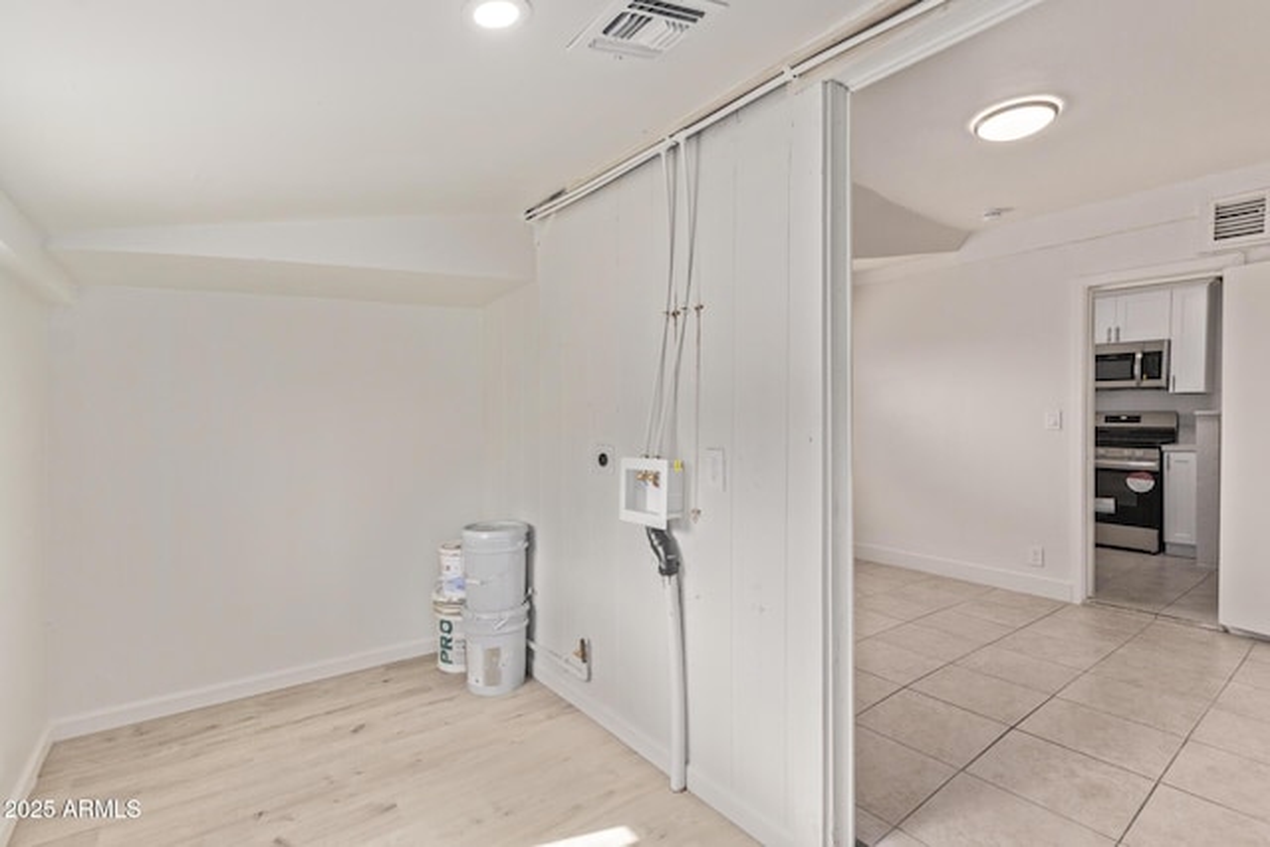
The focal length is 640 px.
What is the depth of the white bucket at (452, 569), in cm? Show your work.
Endpoints: (450, 542), (450, 602)
Physical size: about 31.1 cm
Apparent size = 602 - 542 = 60 px
Distance from the camera = focal length * physical size / apparent size = 640 * 31.1 / 60 = 331.7 cm
